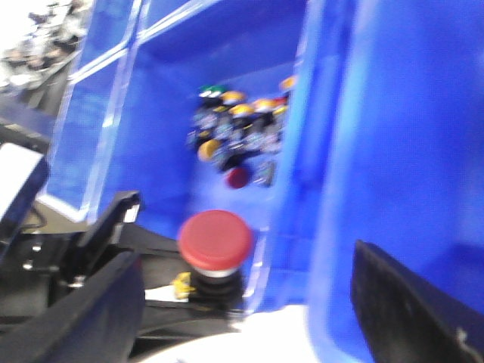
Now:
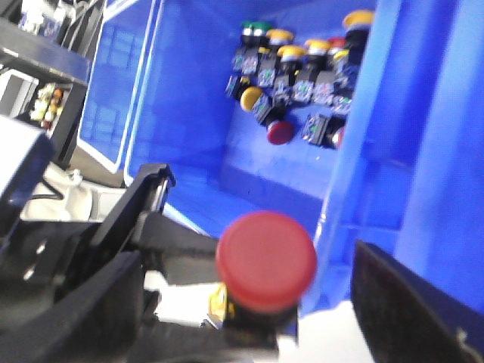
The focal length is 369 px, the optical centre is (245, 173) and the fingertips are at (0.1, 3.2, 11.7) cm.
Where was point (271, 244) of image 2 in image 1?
[218, 230]
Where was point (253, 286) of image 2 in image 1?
[204, 257]
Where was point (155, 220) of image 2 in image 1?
[130, 229]
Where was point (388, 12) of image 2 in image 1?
[304, 74]
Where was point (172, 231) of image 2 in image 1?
[144, 237]
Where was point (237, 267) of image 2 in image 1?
[193, 246]
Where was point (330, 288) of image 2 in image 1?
[274, 290]
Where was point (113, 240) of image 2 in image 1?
[94, 245]
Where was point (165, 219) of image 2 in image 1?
[138, 228]
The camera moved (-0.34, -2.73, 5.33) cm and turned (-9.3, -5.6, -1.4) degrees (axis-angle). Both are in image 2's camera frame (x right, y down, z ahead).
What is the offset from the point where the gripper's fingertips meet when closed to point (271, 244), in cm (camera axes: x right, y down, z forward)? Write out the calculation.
Match in image 1: (218, 230)
Lens distortion: small
Without the rotation = (218, 230) rotated by (9.3, 5.6, 1.4) degrees = (254, 169)
Parallax in y = 169 - 244 = -75 px
Pixels from centre = 169 - 173 = -4 px
Depth = (focal length * move down - pixels from centre * move ahead) / parallax = (369 * (-2.73) - (-4) * 5.33) / (-75) = (-1007.37 - (-21.32)) / (-75) = -986.05 / (-75) = 13.1 cm
Right of the camera = (x - centre x) * depth / focal length = (271 - 245) * 13.1 / 369 = 0.9 cm
Down from the camera = (y - centre y) * depth / focal length = (244 - 173) * 13.1 / 369 = 2.5 cm
Offset = (right, down, depth) - fingertips = (0.9, 2.5, 13.1) - (0.1, 3.2, 11.7) = (0.8, -0.7, 1.4) cm
Between the fingers? no
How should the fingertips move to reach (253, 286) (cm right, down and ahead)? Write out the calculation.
Match in image 1: (204, 257)
Lens distortion: small
Without the rotation = (204, 257) rotated by (9.3, 5.6, 1.4) degrees = (240, 195)
Parallax in y = 195 - 286 = -91 px
Pixels from centre = 195 - 173 = 22 px
Depth = (focal length * move down - pixels from centre * move ahead) / parallax = (369 * (-2.73) - 22 * 5.33) / (-91) = (-1007.37 - 117.26) / (-91) = -1124.63 / (-91) = 12.4 cm
Right of the camera = (x - centre x) * depth / focal length = (253 - 245) * 12.4 / 369 = 0.3 cm
Down from the camera = (y - centre y) * depth / focal length = (286 - 173) * 12.4 / 369 = 3.8 cm
Offset = (right, down, depth) - fingertips = (0.3, 3.8, 12.4) - (0.1, 3.2, 11.7) = (0.2, 0.6, 0.7) cm
Between the fingers? yes
